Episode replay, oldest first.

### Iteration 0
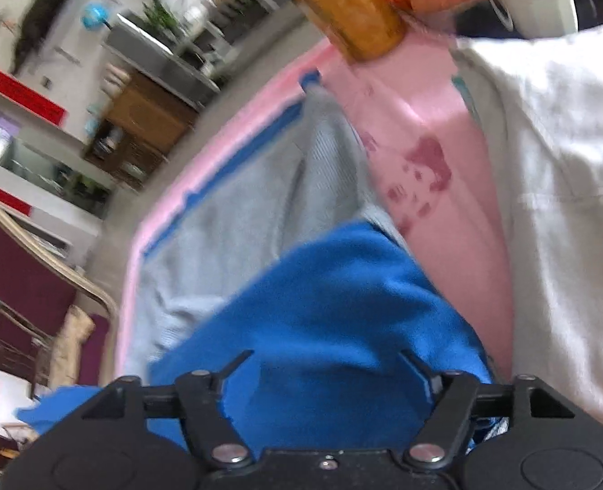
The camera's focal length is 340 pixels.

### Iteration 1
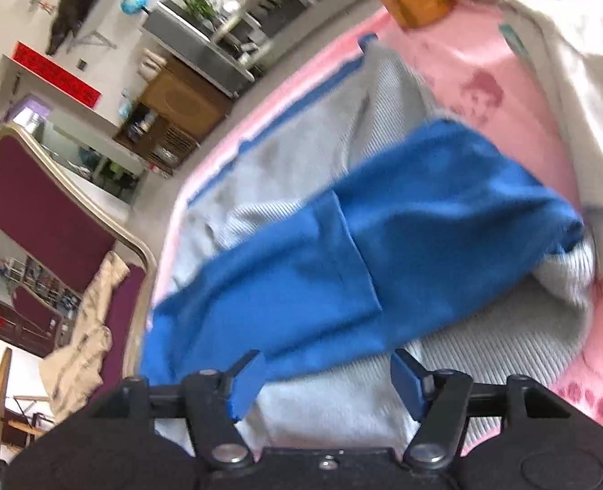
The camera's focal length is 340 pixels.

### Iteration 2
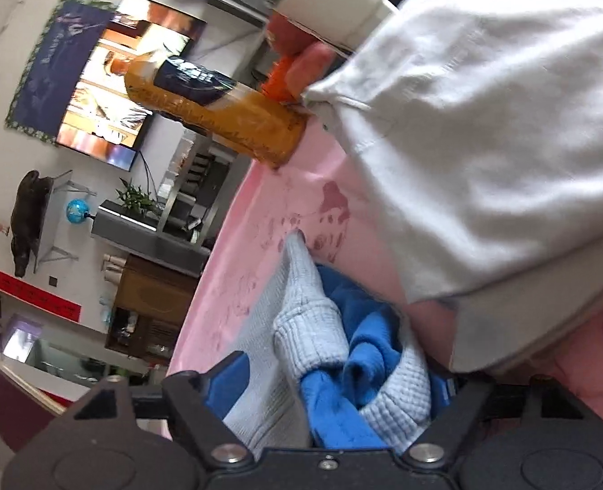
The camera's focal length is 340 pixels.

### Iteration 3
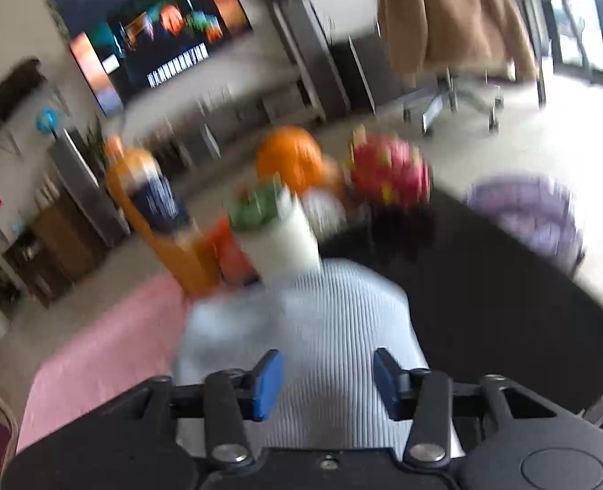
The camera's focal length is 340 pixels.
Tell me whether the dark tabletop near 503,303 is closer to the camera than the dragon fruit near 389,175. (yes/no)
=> Yes.
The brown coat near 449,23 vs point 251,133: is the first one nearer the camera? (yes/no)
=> Yes.
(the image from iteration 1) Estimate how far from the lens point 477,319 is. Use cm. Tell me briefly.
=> Maybe 15.6cm.
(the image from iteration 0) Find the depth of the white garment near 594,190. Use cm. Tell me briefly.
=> Maybe 9.1cm.
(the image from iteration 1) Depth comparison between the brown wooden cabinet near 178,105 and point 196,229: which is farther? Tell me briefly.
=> Looks like the brown wooden cabinet near 178,105.
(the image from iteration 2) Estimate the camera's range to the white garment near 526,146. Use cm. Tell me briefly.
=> Estimated at 8.1cm.
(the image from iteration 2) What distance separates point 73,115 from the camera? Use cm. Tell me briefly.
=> Approximately 189.5cm.
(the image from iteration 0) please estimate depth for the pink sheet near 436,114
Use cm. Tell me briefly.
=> 23.1cm or so.
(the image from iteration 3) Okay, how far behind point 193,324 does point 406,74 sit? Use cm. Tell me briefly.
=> The gap is 94.3cm.
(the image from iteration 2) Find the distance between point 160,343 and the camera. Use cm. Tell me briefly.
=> Close to 243.5cm.
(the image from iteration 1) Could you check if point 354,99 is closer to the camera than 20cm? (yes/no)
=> No.
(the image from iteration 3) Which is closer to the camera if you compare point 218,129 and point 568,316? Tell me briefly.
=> Point 568,316 is in front.
